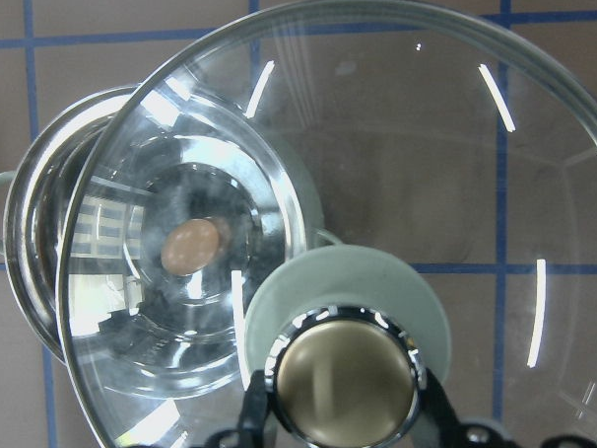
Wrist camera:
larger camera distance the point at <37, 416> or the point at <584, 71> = The point at <37, 416>
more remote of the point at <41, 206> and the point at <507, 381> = The point at <507, 381>
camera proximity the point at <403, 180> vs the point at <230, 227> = The point at <230, 227>
